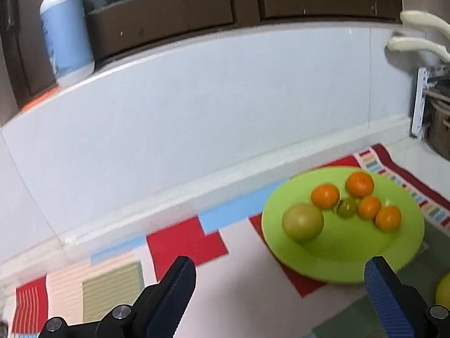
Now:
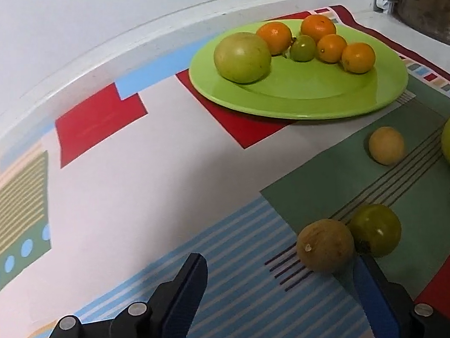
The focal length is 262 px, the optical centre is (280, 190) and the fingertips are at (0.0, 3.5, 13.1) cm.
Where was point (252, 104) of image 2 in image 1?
[308, 266]
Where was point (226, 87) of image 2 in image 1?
[289, 244]
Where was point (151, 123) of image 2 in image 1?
[231, 263]
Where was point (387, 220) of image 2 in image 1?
out of view
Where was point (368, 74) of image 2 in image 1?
[394, 232]
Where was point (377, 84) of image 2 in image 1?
[400, 245]
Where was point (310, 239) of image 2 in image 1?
out of view
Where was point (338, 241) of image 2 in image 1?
out of view
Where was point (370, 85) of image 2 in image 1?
[395, 244]
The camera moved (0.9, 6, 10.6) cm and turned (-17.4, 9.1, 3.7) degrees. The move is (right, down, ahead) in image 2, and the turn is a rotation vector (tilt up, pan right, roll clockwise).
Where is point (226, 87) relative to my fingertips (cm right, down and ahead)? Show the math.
Match in image 1: (289, 244)
Lens distortion: too large to triangulate
Depth by eye ≈ 20.8 cm
Right of the camera ≈ -4.6 cm
Down from the camera ≈ -8.7 cm
Offset = (right, down, depth) − fingertips = (-4.6, -8.7, 20.8) − (0.0, 3.5, 13.1) = (-4.6, -12.2, 7.7) cm
Is that point where the fingertips would close? no
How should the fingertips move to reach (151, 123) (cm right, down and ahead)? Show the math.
Match in image 1: (231, 263)
Lens distortion: too large to triangulate
Depth by eye ≈ 21.1 cm
Right of the camera ≈ -11.6 cm
Down from the camera ≈ -6.0 cm
Offset = (right, down, depth) − fingertips = (-11.6, -6.0, 21.1) − (0.0, 3.5, 13.1) = (-11.6, -9.5, 8.0) cm
Is that point where the fingertips would close? no
